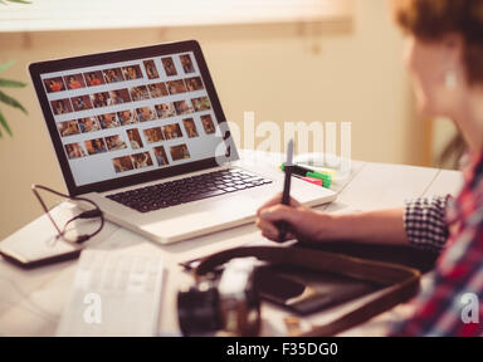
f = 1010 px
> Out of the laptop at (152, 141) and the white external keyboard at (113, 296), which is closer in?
the white external keyboard
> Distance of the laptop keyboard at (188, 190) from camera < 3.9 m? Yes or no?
yes
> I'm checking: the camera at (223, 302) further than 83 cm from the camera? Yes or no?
yes
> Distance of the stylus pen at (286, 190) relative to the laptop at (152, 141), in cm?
33.9 cm
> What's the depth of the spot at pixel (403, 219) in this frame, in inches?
54.1 in
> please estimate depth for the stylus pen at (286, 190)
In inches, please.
54.9 in
